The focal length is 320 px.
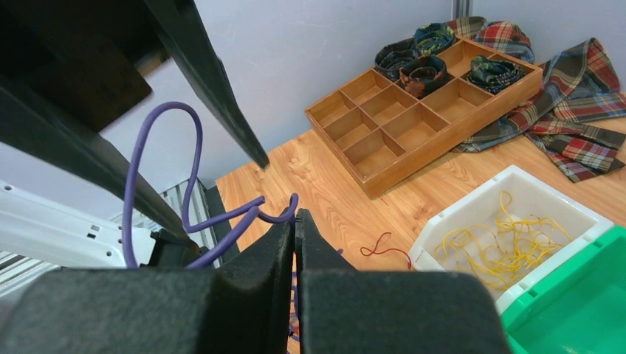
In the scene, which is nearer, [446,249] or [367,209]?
[446,249]

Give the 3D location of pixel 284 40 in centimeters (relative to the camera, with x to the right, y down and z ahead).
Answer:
(-5.0, -26.5, 62.1)

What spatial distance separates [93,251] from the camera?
0.34 meters

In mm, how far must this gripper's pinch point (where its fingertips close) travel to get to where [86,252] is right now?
310

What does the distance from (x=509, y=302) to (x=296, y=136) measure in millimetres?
548

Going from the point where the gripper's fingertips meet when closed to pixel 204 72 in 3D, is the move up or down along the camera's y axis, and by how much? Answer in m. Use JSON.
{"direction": "up", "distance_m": 0.065}

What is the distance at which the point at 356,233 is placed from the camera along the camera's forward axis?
502 millimetres

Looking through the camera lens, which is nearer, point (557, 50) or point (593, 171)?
point (593, 171)

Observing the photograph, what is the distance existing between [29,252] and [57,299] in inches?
15.48

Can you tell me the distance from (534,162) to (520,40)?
266 millimetres

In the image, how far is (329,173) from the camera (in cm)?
60.7

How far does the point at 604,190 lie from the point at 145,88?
0.57 m

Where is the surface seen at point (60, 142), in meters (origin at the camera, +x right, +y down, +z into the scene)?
(-0.096, -0.013, 0.121)

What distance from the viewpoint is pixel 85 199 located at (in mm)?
640

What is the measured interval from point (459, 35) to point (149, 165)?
69.1cm

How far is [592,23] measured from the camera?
532mm

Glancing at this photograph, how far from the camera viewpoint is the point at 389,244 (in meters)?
0.47

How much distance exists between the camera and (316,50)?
2.163ft

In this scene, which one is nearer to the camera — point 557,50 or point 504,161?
point 504,161

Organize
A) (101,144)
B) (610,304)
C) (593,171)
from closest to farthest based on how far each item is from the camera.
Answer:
(101,144) → (610,304) → (593,171)

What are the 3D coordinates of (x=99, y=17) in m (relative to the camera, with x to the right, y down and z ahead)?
(-0.088, -0.066, 0.131)

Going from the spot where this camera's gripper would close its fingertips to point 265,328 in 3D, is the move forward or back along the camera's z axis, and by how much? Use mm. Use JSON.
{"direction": "back", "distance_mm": 95}

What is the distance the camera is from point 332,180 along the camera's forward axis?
0.59 metres

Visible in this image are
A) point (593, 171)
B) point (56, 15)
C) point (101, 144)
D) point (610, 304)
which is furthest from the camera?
point (593, 171)

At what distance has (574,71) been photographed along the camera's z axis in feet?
1.83

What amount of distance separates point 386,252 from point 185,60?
0.40 m

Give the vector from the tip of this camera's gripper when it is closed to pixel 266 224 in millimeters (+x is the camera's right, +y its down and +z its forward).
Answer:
(-71, 69, 418)
